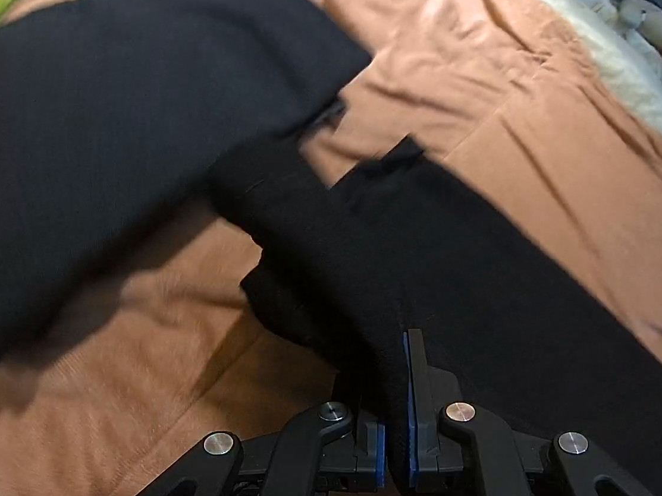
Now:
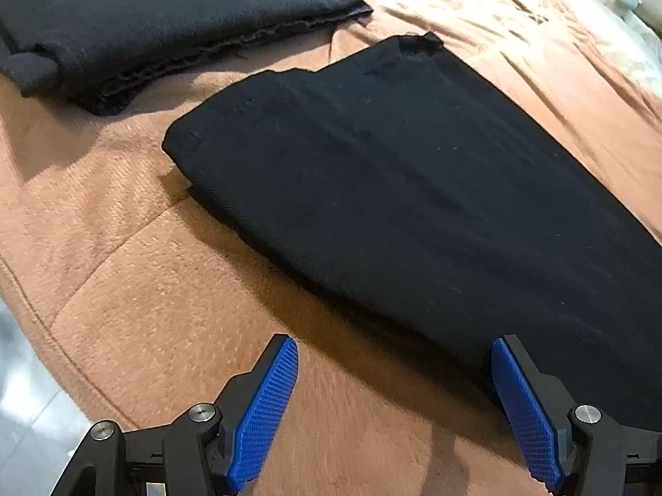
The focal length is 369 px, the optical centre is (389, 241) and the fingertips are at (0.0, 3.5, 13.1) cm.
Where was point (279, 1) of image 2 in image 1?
[211, 149]
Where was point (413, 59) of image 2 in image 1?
[383, 188]
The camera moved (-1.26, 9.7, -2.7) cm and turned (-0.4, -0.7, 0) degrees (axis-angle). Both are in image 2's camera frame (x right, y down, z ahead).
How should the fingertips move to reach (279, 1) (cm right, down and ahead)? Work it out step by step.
In image 1: (211, 149)
Lens distortion: too large to triangulate
Estimated depth ≈ 17.9 cm
Right of the camera ≈ -6.6 cm
Down from the camera ≈ -14.4 cm
From the fingertips = (right, down, depth) - fingertips = (-6.6, -14.4, 17.9) - (0.0, 3.5, 13.1) = (-6.6, -17.9, 4.8) cm
Is that point where the fingertips would close? no
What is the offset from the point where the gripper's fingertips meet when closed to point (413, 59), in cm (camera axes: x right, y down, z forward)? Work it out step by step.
In image 1: (383, 188)
Lens distortion: too large to triangulate
Estimated depth ≈ 23.2 cm
Right of the camera ≈ 1.6 cm
Down from the camera ≈ -12.7 cm
From the fingertips = (right, down, depth) - fingertips = (1.6, -12.7, 23.2) - (0.0, 3.5, 13.1) = (1.6, -16.2, 10.1) cm
Is that point where the fingertips would close? no
